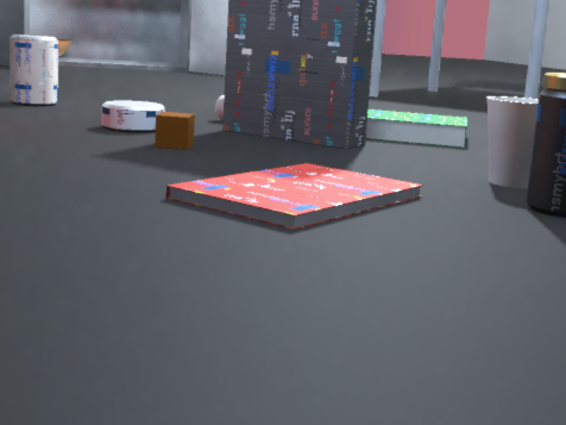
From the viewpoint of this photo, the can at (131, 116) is 110.3 cm away.
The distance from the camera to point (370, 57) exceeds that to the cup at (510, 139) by 22.9 cm.
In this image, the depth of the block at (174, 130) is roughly 99.3 cm.
